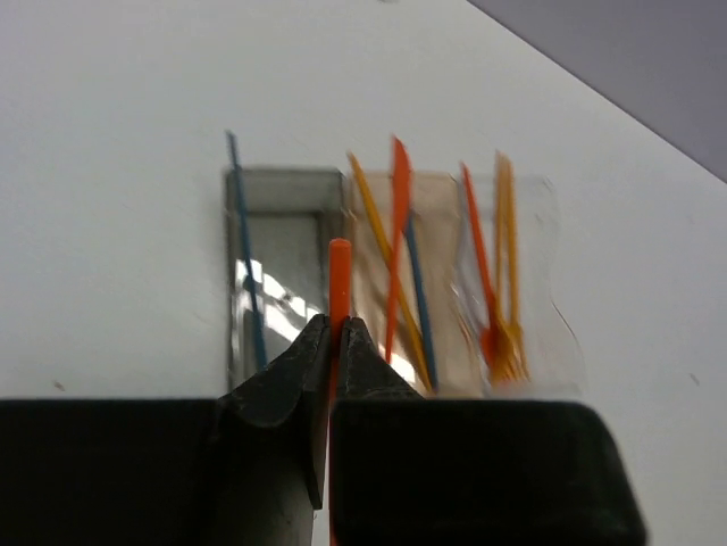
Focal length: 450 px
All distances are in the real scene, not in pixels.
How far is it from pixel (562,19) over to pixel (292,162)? 12.0 inches
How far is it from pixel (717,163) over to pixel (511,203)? 10.1 inches
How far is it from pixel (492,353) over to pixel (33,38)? 17.4 inches
